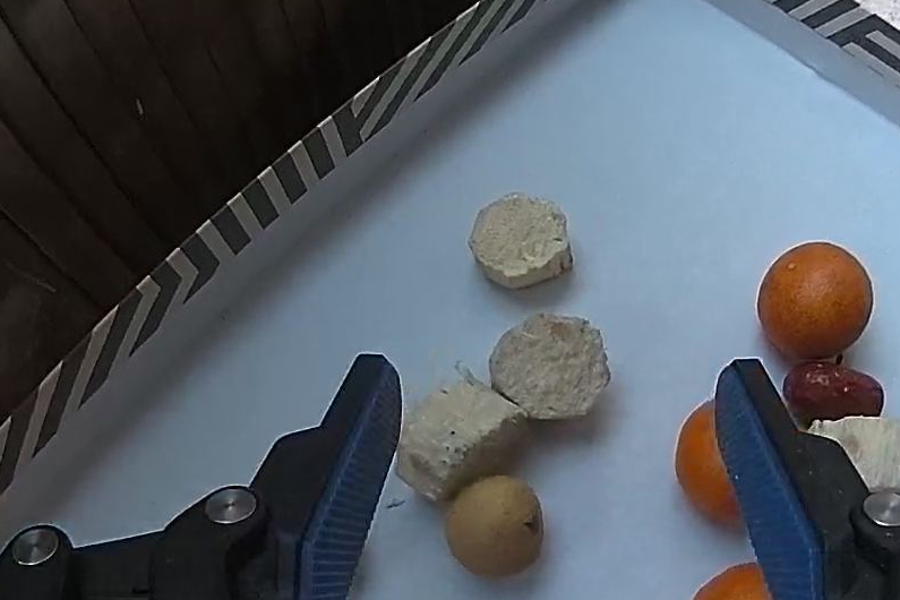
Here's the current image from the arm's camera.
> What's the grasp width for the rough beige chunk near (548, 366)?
2.8 cm.
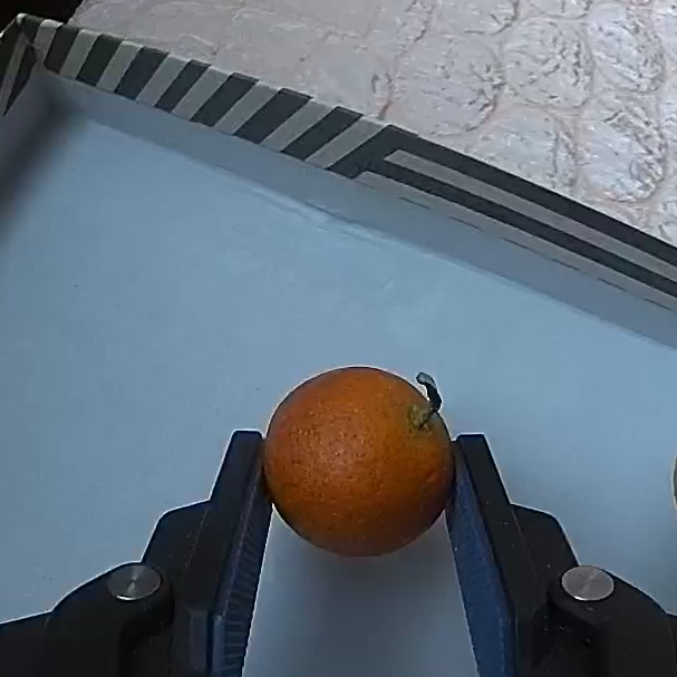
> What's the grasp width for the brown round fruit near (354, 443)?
3.0 cm.
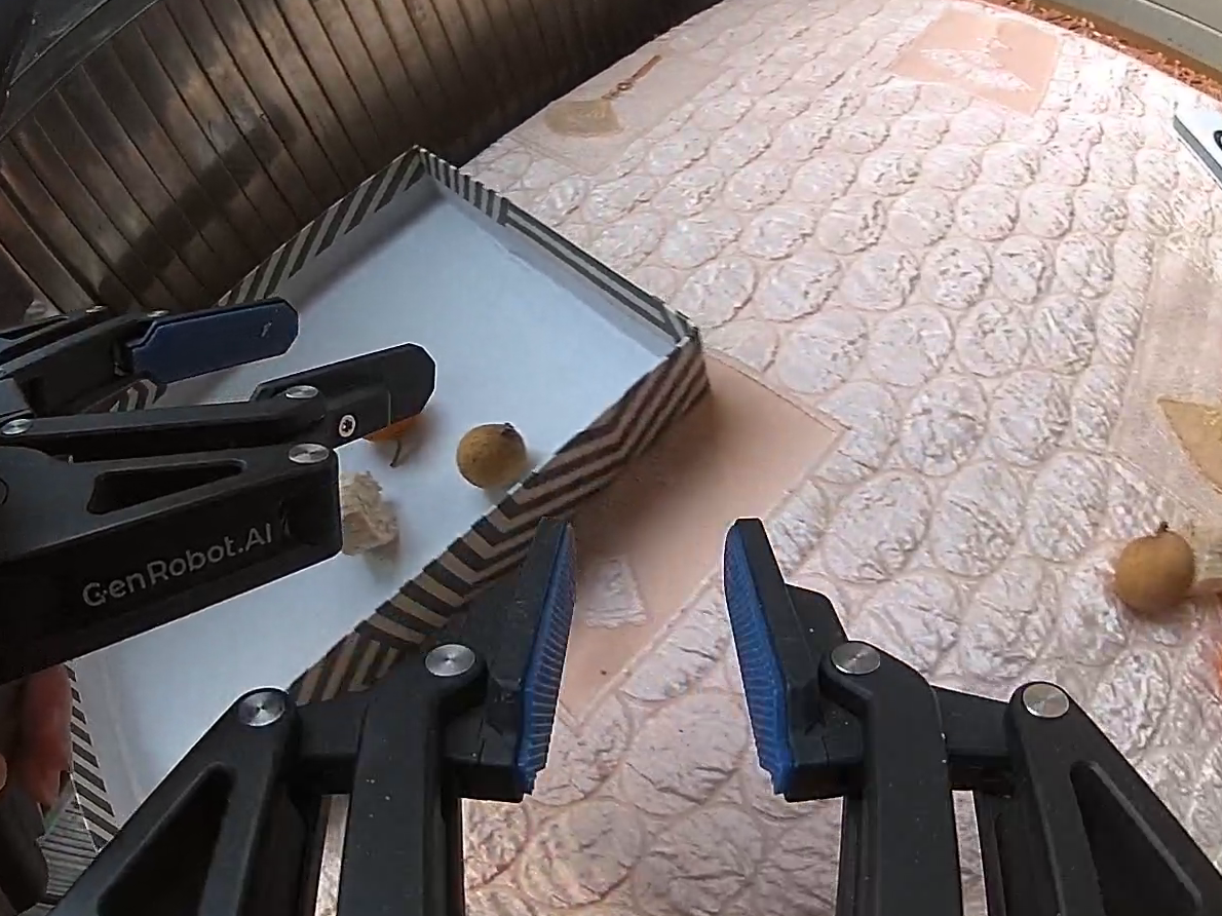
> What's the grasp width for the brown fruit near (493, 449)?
2.5 cm.
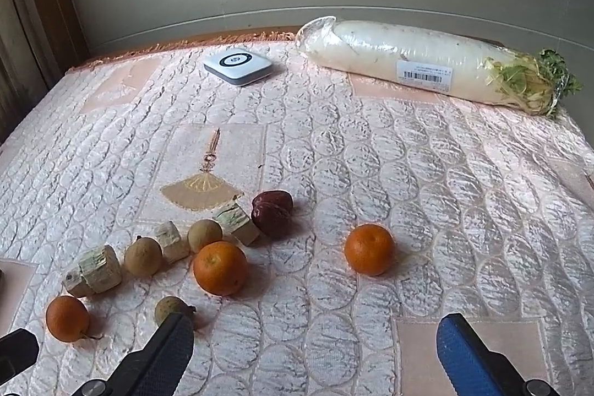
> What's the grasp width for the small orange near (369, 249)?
3.1 cm.
